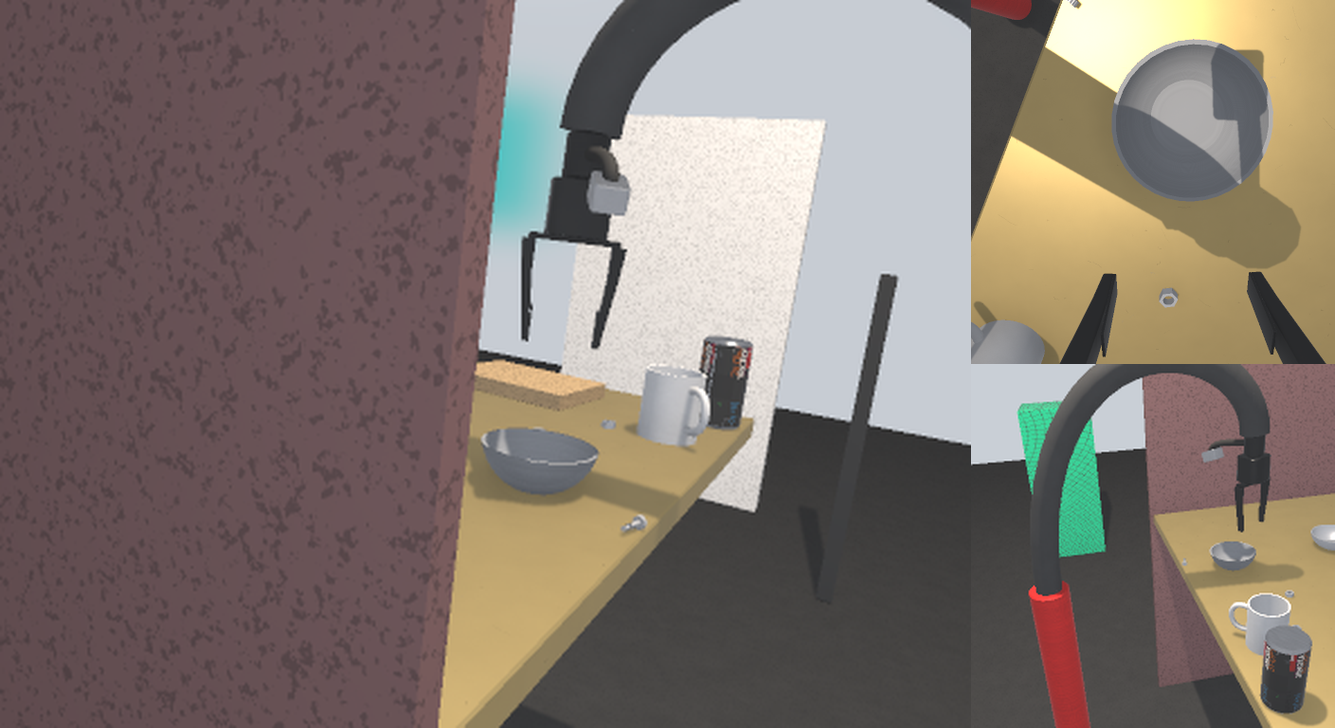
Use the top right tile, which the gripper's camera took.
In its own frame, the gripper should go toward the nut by 4 millimetres to the left and 120 millimetres down.
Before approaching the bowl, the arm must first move 15 millimetres to the right and 60 millimetres up.
